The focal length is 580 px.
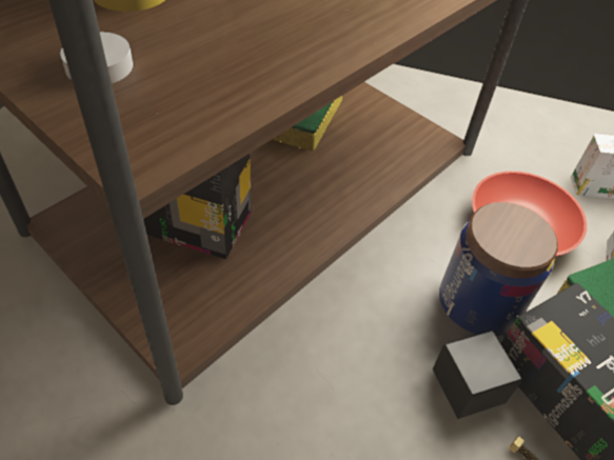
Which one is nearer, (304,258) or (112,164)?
(112,164)

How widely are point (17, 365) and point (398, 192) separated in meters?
0.405

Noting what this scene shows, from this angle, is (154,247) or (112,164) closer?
(112,164)

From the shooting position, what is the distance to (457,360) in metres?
0.472

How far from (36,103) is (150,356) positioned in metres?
0.233

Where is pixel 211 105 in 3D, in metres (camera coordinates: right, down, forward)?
(-0.062, -0.080, 0.367)

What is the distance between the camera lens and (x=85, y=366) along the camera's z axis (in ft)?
1.640

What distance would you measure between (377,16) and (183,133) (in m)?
0.200

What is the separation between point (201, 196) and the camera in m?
0.500

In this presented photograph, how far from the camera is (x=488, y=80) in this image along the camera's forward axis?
0.616m

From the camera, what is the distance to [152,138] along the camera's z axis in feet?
1.128

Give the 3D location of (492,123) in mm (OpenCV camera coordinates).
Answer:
(241, -139, 743)

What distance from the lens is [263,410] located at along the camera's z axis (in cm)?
48.5

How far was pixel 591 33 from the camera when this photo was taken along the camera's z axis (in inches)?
87.83

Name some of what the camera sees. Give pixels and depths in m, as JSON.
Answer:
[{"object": "block", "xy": [475, 374], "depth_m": 0.466}, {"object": "jar", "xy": [497, 267], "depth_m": 0.468}]

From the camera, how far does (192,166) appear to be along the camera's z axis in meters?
0.330

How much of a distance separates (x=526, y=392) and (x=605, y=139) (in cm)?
30.2
